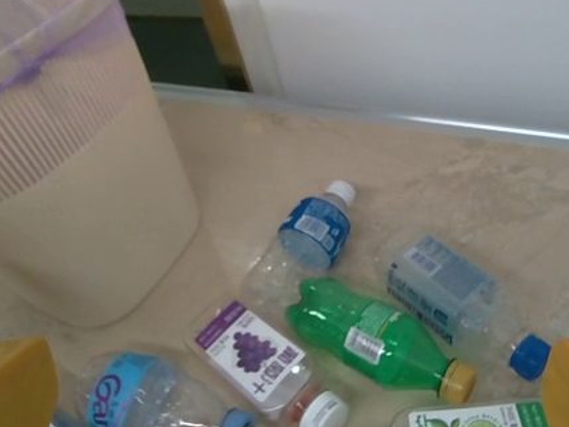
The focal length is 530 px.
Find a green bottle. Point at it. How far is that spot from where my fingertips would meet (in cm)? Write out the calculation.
Where the fingertips would meet: at (297, 363), depth: about 9.4 cm
Green bottle: at (375, 338), depth: about 40.7 cm
Ahead = object depth - fingertip depth = 40.7 - 9.4 = 31.3 cm
Right of the fingertips: about 6.2 cm
Down from the fingertips: about 9.3 cm
Distance = sqrt(ahead^2 + right^2 + down^2) = sqrt(31.3^2 + 6.2^2 + 9.3^2) = 33.2 cm
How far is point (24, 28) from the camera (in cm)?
56.4
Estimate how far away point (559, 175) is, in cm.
56.3
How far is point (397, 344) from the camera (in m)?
0.402
